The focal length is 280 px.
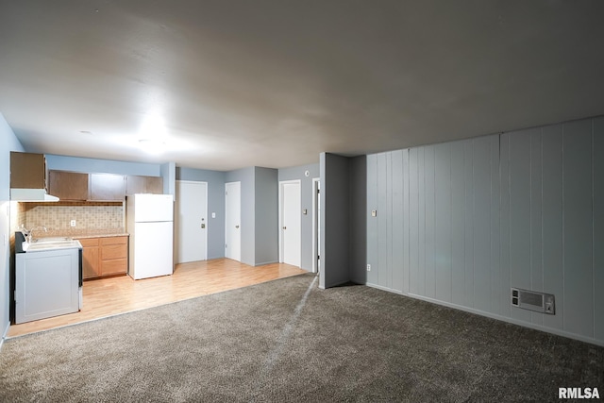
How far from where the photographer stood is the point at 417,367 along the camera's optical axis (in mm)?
2500

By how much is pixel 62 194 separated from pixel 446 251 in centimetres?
656

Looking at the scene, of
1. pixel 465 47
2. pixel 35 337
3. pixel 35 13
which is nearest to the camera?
pixel 35 13

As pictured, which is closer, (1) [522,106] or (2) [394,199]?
(1) [522,106]

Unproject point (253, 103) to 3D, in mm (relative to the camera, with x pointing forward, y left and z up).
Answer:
(2541, 437, 883)

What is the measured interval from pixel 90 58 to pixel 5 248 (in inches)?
108

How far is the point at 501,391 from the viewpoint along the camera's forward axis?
7.15ft

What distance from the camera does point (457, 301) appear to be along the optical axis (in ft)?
12.8

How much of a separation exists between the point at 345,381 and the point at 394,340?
94 centimetres

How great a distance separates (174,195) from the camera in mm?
6188

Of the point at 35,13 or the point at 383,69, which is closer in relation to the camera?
the point at 35,13

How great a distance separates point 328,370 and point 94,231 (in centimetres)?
560

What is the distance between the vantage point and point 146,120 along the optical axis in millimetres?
3062

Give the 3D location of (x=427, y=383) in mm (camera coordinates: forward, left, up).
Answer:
(2279, -1009, -1469)

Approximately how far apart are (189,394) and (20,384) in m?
1.41

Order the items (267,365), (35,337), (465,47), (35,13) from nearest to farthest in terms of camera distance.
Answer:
(35,13) < (465,47) < (267,365) < (35,337)

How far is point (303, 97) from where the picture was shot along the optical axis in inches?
94.9

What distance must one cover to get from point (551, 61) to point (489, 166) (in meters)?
2.05

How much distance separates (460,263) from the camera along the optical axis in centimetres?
387

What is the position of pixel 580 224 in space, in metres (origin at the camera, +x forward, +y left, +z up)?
(2.99, -2.95, -0.24)

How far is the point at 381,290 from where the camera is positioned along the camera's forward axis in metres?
4.74

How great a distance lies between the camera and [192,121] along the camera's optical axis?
10.1ft

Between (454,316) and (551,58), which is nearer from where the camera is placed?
(551,58)
